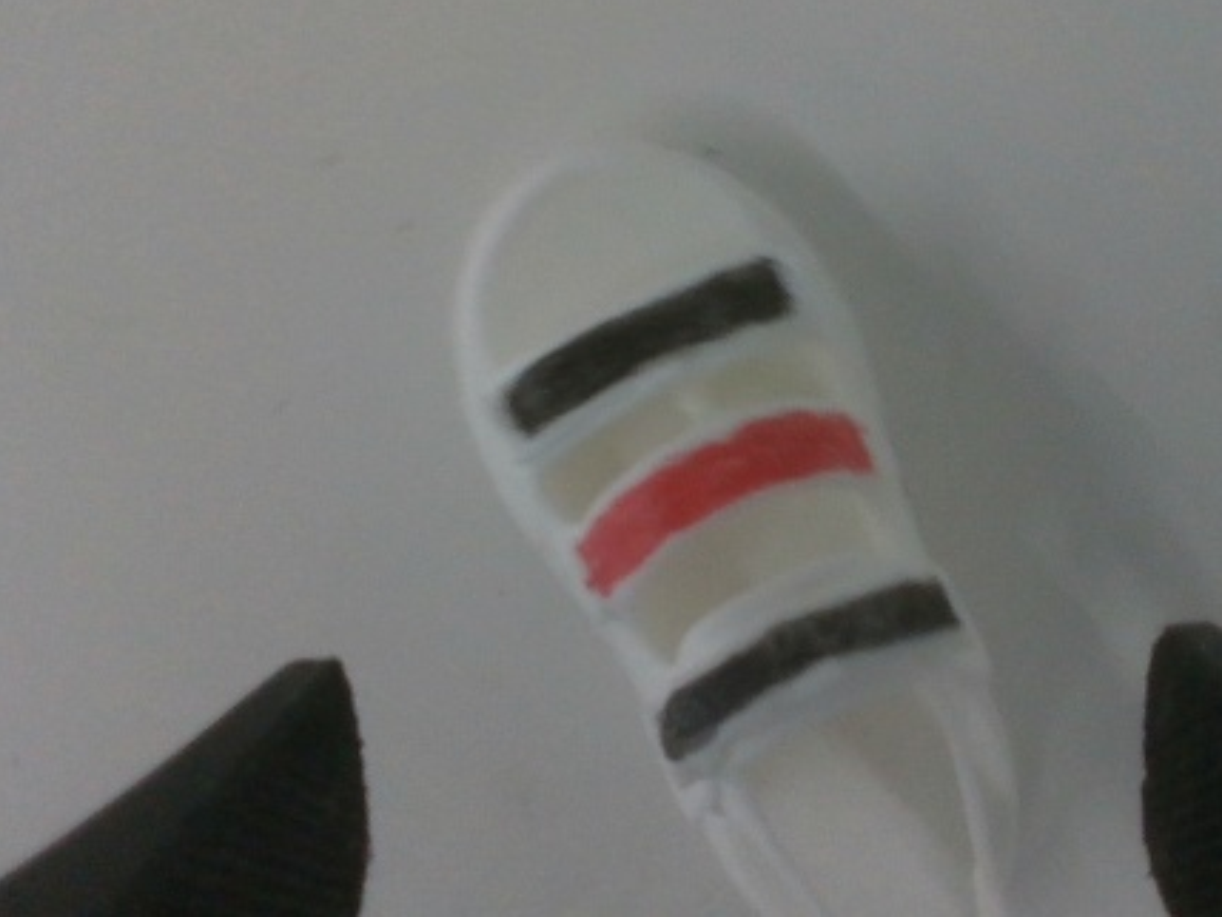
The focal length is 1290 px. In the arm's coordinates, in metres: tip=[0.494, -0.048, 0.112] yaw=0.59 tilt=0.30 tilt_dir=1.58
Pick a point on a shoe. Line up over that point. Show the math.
Shoe: pixel (727, 548)
Going straight down, the gripper lands at: (698, 610)
Offset right in the image ≈ 0.004 m
Offset up in the image ≈ 0.007 m
Image right, in the arm's axes = (cos(yaw), sin(yaw)) = (cos(0.59), sin(0.59)) = (0.831, 0.556)
Image up, in the arm's axes = (-sin(yaw), cos(yaw)) = (-0.556, 0.831)
Move = offset right × image right + offset up × image up = 0.004 × (0.831, 0.556) + 0.007 × (-0.556, 0.831) = (-0.001, 0.008) m
New position = tip + move = (0.494, -0.048) + (-0.001, 0.008) = (0.493, -0.040) m
Distance to move = √((-0.001)² + 0.008²) = 0.008 m
Lined up already (within 0.02 m)? 0.008 < 0.02, so yes
